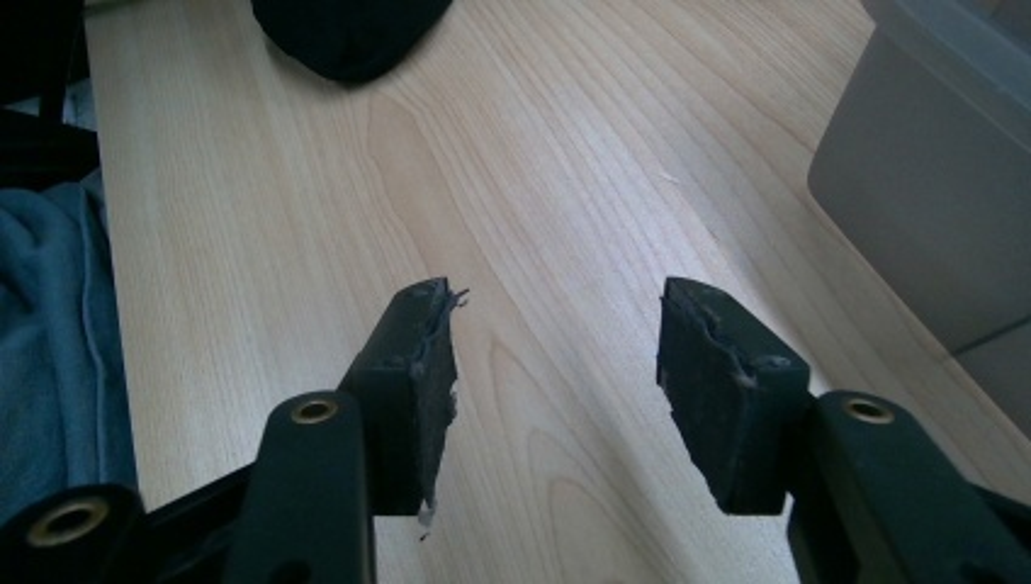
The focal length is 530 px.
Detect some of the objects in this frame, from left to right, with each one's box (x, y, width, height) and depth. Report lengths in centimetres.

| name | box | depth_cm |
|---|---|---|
| blue towel | [0, 170, 136, 353] | 19.6 |
| gray plastic bin | [810, 0, 221, 360] | 12.5 |

